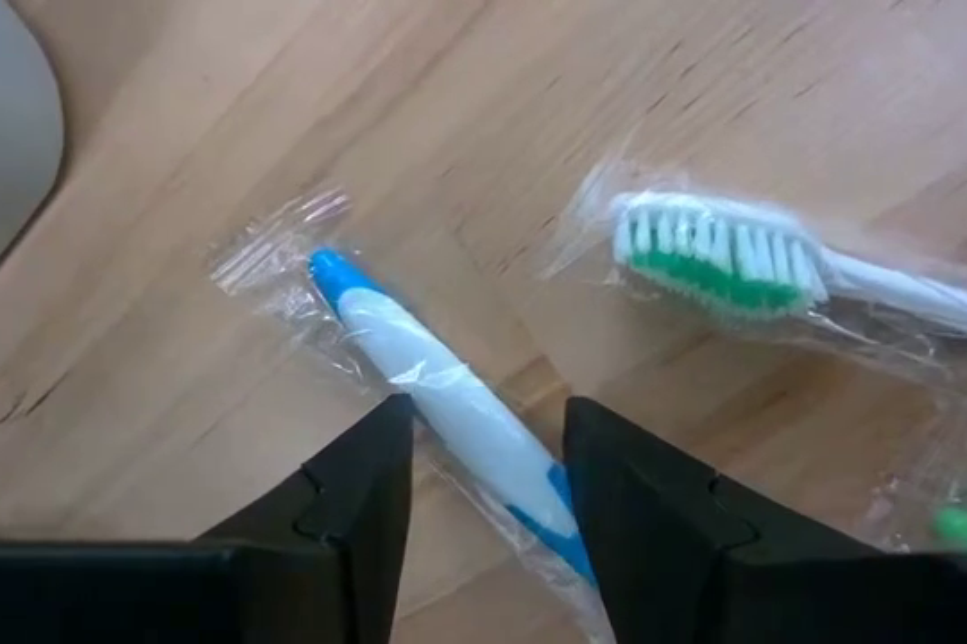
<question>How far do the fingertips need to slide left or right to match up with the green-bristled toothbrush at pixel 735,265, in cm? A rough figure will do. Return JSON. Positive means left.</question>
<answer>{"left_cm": -4}</answer>
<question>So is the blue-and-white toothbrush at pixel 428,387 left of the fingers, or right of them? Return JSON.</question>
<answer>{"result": "left"}</answer>
